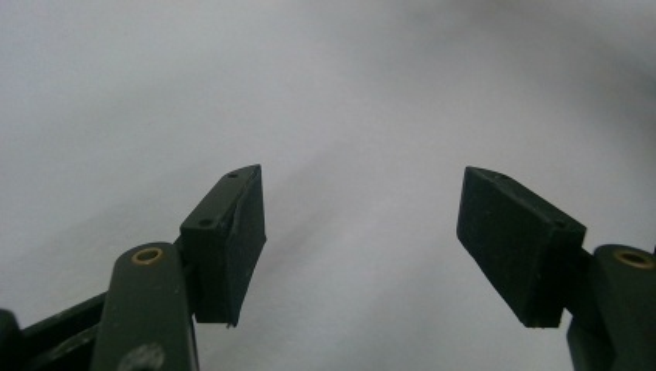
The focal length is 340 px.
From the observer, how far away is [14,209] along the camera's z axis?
126 millimetres

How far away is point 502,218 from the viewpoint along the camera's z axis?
8.4 centimetres

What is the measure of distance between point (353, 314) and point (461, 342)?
0.054 meters

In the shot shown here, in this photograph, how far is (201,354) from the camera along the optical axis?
0.124m

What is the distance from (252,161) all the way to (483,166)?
0.452ft

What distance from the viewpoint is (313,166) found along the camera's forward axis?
0.560ft

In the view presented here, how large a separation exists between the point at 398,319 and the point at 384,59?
0.158 m

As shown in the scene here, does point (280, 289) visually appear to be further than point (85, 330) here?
Yes

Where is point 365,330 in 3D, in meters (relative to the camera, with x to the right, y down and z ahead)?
(0.016, 0.062, 0.145)

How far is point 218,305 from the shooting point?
0.237 feet

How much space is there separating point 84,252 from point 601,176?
12.01 inches

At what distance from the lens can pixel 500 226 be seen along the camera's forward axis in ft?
0.279

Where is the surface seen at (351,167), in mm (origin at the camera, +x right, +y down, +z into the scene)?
(12, -10, 177)

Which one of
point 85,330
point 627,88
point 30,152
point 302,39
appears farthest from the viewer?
point 627,88

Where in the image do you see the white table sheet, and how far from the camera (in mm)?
[348, 93], 198 mm

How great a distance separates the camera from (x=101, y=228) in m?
0.132

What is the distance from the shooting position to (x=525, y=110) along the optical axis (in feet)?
0.786

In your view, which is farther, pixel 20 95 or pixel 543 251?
pixel 20 95
